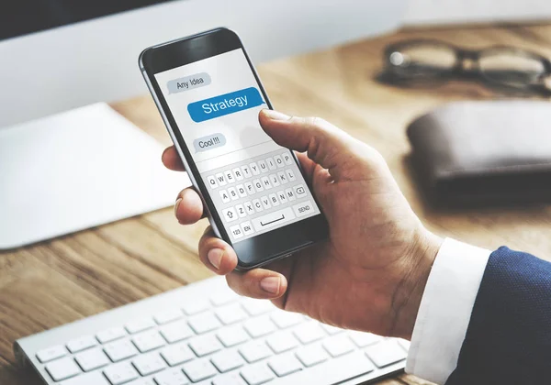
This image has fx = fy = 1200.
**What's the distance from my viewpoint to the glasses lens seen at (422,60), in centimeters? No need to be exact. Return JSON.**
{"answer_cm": 92}

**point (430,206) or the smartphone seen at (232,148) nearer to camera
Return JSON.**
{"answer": "smartphone seen at (232,148)"}

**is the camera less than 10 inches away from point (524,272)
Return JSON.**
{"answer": false}

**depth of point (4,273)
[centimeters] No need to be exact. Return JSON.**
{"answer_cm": 69}

